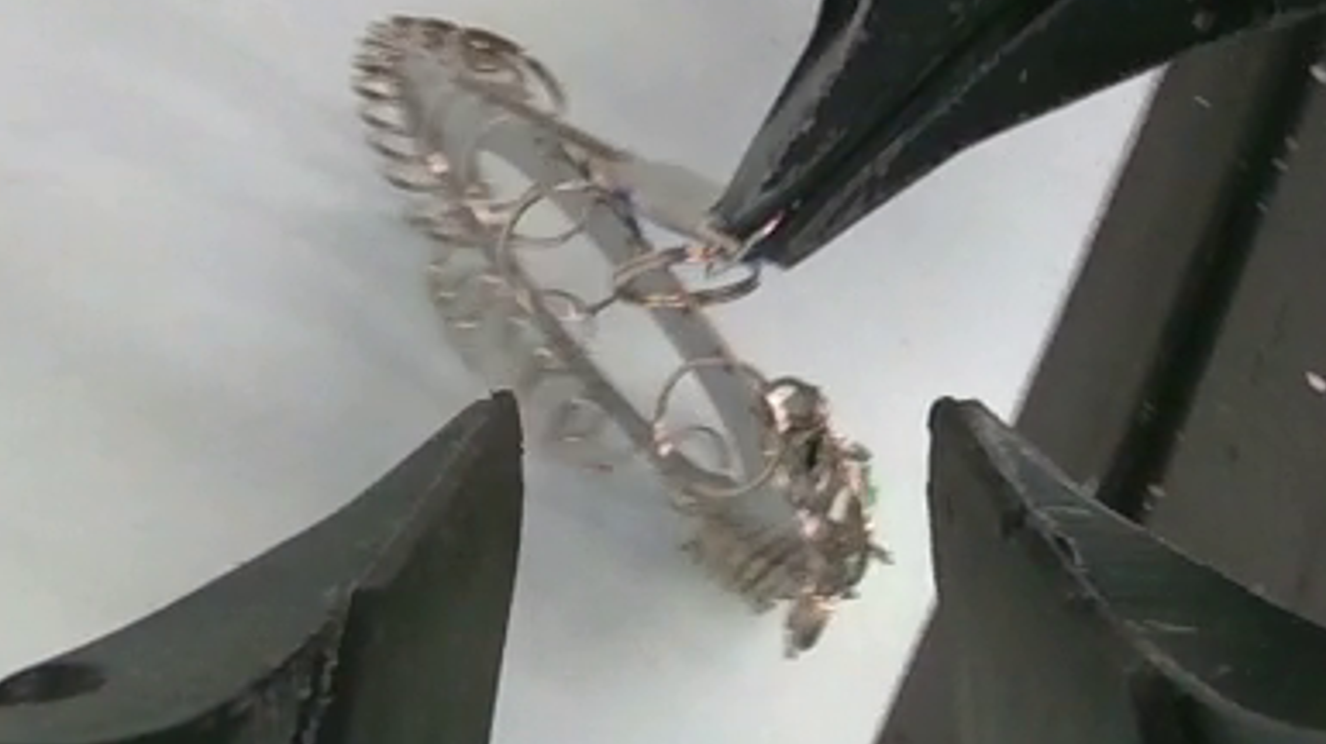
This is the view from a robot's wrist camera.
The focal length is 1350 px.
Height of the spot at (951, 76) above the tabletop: 8 in.
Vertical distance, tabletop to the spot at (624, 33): 0 in.
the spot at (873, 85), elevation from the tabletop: 7 in.
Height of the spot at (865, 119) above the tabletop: 7 in.
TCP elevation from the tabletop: 8 in.
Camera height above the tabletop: 13 in.
